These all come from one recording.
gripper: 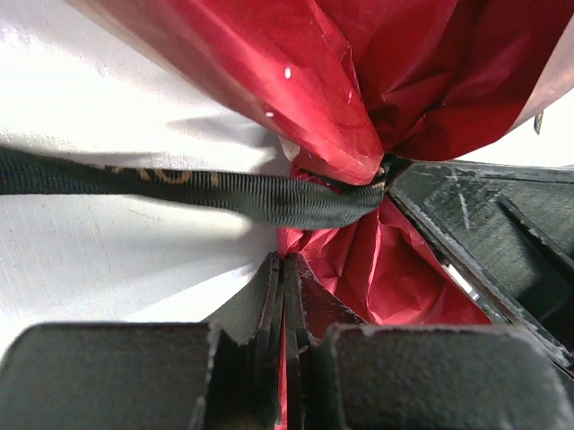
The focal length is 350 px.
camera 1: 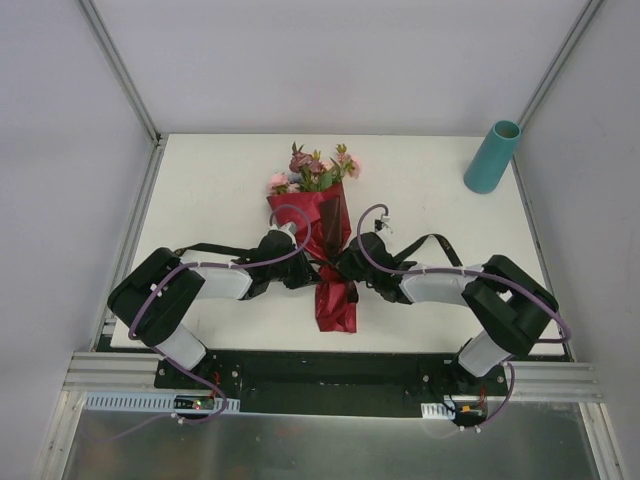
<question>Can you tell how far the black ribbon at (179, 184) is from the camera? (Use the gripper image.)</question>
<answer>4.1 inches</answer>
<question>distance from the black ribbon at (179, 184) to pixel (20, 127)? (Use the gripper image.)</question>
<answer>1.6 inches</answer>
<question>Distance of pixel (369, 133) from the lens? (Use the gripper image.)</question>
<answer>4.4 inches</answer>
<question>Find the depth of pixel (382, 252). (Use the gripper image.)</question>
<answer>5.9 inches</answer>
